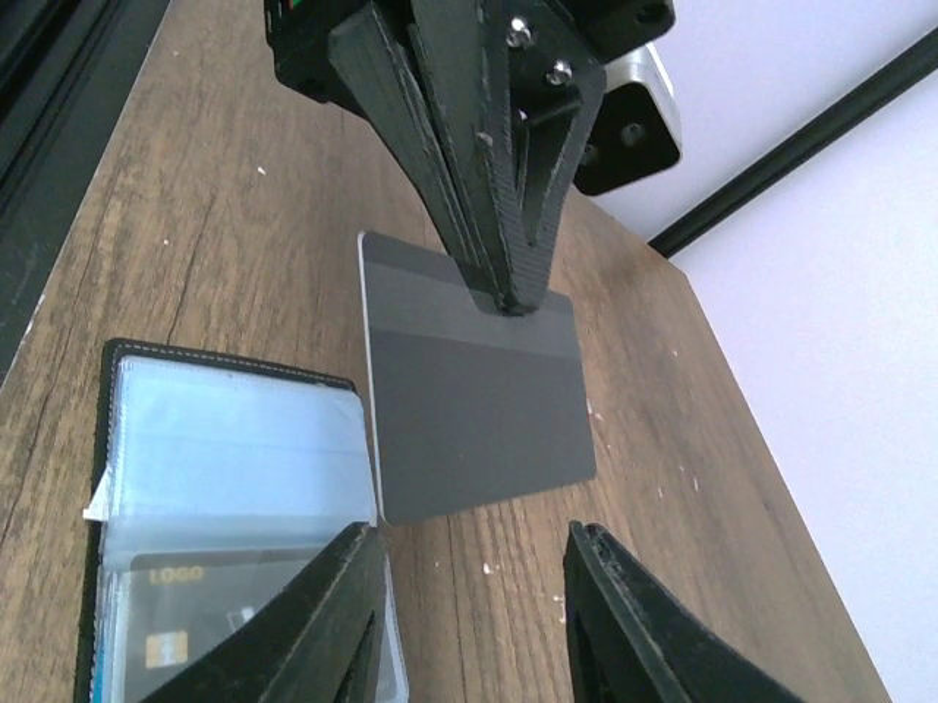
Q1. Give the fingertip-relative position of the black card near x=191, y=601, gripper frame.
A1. 3.3 inches left, 2.6 inches down, 1.9 inches forward

